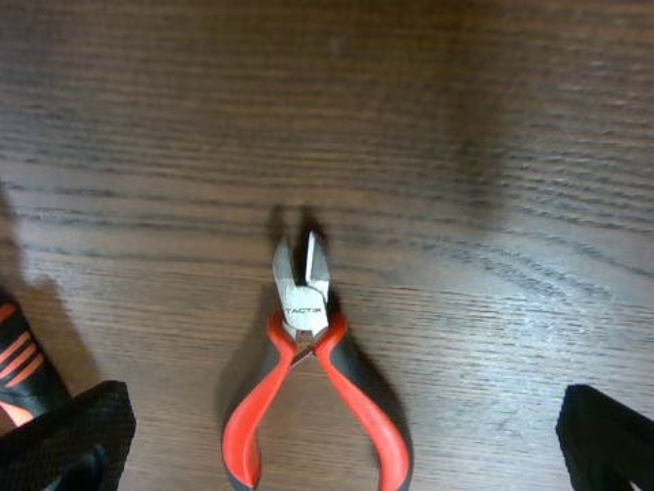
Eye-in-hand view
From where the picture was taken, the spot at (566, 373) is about 13.7 cm away.
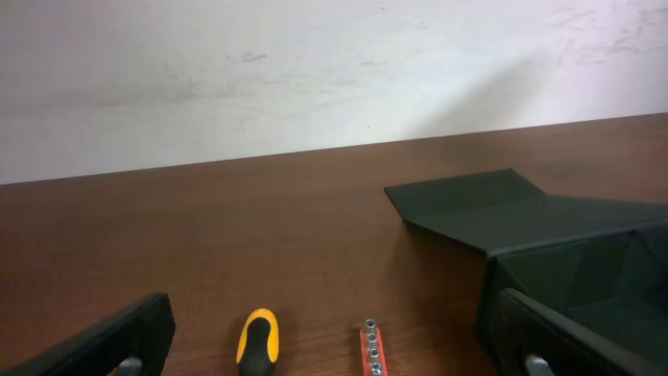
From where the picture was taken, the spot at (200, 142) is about 58.5 cm away.
